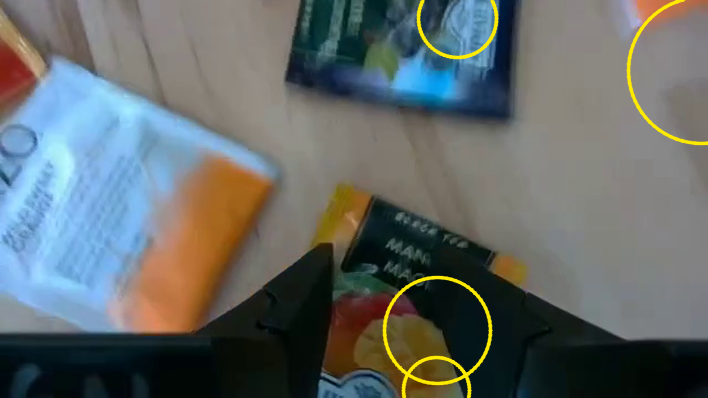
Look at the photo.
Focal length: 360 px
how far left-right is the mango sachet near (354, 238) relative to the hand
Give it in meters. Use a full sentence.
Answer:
Centering the tool tip on the mango sachet near (354, 238) calls for a sideways translation of 0.01 metres left.
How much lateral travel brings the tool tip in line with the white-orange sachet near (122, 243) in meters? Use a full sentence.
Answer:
The left-right offset of the white-orange sachet near (122, 243) with respect to the end effector is 0.08 metres left.
